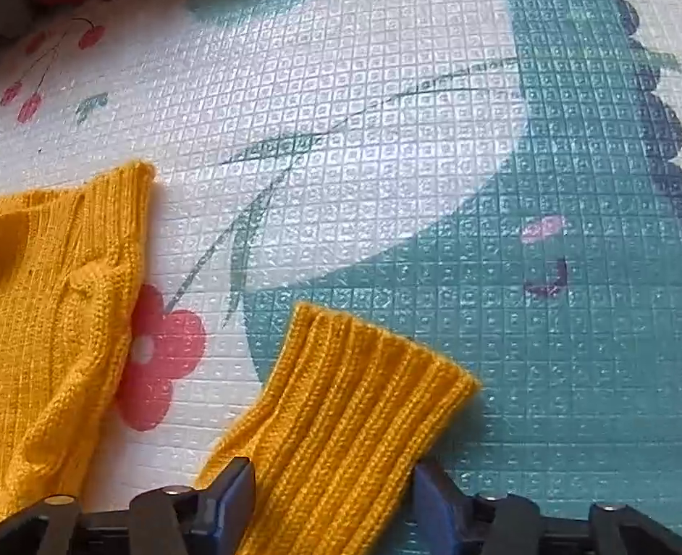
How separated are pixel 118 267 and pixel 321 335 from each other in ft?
0.34

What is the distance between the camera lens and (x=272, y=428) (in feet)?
0.51

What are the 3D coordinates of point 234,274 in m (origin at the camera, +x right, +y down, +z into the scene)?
(-0.041, -0.001, 0.209)

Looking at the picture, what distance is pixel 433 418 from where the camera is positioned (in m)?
0.14

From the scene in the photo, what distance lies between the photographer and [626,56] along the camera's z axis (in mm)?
198

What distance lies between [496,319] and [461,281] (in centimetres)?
1.8

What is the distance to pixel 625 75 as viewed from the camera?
194 millimetres

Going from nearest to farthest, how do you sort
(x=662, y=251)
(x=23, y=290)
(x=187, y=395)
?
(x=662, y=251) → (x=187, y=395) → (x=23, y=290)

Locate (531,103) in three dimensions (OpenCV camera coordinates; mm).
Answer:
(76, -71, 201)

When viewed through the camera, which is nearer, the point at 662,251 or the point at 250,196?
the point at 662,251

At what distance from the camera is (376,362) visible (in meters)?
0.15

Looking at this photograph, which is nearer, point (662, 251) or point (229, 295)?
point (662, 251)

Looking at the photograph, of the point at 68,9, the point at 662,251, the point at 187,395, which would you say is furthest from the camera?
the point at 68,9

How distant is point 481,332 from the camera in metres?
0.17

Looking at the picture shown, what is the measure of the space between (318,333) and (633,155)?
0.13 metres

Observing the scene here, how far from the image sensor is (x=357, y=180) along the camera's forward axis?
20.9cm

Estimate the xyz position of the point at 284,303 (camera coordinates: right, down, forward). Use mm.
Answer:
(-21, 9, 197)

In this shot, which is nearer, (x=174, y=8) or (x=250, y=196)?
(x=250, y=196)

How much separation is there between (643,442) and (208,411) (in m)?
0.15

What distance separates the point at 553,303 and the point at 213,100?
0.18m

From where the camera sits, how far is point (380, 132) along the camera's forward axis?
21.6cm

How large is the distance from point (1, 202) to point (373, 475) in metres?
0.26

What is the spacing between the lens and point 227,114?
249 millimetres
